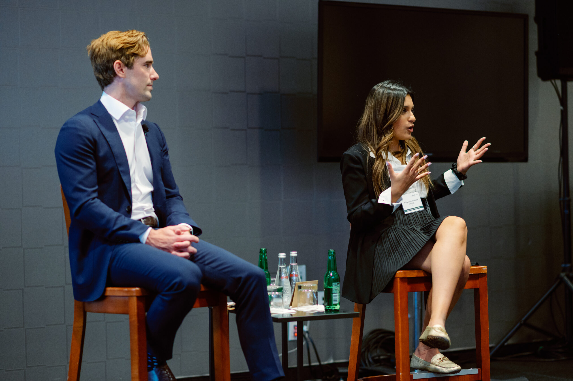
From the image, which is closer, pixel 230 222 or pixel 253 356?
pixel 253 356

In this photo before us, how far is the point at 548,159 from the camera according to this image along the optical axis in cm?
797

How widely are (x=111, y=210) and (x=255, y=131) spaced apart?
3016 millimetres

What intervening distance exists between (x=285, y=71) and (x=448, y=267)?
2683 mm

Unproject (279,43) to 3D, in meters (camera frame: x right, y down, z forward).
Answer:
(-0.04, -0.88, 6.79)

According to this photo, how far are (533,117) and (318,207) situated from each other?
1.91 m

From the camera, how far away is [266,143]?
22.1 feet

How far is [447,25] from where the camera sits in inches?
269

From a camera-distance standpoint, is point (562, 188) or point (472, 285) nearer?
point (472, 285)

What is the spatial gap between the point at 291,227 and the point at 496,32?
1.76m

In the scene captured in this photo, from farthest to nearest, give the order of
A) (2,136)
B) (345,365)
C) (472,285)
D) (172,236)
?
(345,365)
(2,136)
(472,285)
(172,236)

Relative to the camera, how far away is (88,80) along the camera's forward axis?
607 cm

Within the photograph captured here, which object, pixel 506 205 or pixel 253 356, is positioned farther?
pixel 506 205

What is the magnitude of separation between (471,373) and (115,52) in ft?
6.30

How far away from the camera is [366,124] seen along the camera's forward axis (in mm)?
5203

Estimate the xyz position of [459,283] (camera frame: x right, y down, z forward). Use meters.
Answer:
(0.71, 0.38, 4.67)

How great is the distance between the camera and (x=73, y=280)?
3.91 metres

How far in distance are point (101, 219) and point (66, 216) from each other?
500mm

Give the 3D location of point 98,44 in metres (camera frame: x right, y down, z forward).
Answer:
(-0.68, -0.53, 4.09)

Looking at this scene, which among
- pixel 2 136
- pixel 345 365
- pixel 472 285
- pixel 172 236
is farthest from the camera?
pixel 345 365

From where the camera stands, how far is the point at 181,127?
6406mm

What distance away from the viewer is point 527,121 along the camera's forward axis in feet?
23.5

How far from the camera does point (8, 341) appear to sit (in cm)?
579
